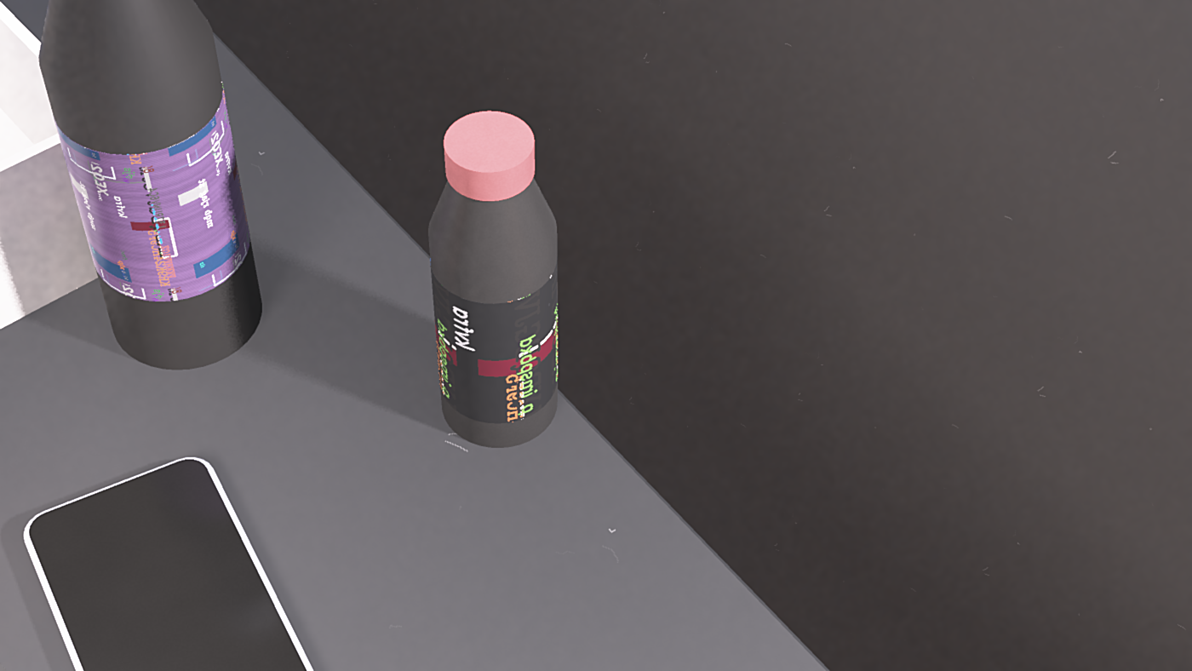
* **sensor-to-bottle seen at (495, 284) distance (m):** 0.629
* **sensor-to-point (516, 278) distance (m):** 0.629
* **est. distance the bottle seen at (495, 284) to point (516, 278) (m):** 0.008
